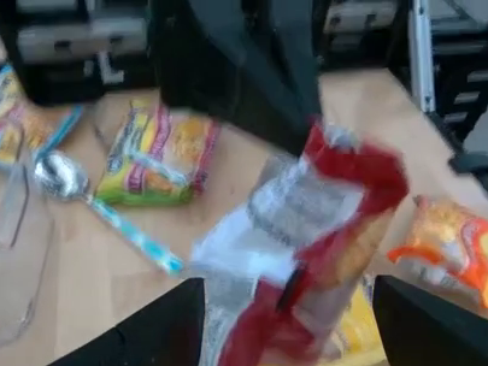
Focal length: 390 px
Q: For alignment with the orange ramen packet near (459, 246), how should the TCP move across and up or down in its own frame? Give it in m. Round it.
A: Go 0.16 meters to the right and 0.07 meters down.
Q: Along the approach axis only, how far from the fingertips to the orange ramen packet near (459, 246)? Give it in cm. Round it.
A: Something like 20 centimeters.
